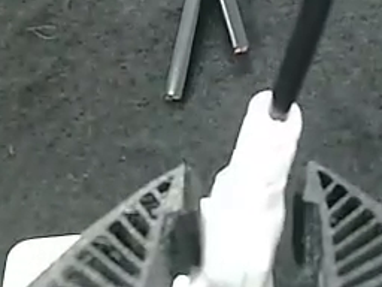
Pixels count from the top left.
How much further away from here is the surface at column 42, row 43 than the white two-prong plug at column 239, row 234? 0.065 meters
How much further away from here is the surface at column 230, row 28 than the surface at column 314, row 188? 0.055 meters
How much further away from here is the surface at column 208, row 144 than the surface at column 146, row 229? 0.053 meters
